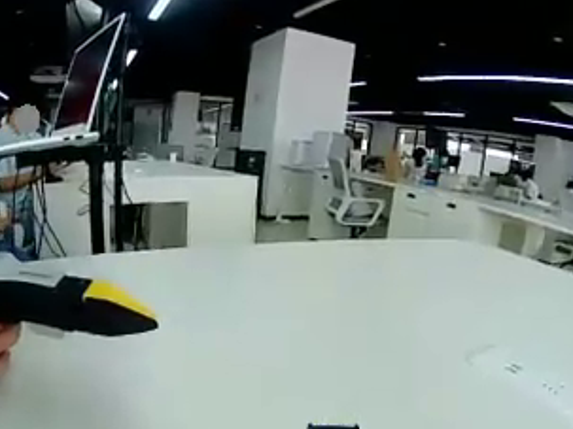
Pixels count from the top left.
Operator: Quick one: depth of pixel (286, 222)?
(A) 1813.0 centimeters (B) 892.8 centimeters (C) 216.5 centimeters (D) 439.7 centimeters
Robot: D
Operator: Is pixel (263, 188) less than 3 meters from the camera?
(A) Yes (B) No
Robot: B
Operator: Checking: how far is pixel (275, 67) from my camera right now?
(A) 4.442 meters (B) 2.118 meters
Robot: A
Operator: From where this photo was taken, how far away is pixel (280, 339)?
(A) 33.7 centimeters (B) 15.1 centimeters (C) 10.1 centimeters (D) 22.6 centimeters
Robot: A
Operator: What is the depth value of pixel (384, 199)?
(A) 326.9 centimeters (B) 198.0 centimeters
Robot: A
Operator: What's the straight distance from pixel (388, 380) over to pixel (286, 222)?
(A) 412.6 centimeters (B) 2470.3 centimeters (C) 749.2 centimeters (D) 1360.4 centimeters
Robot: A
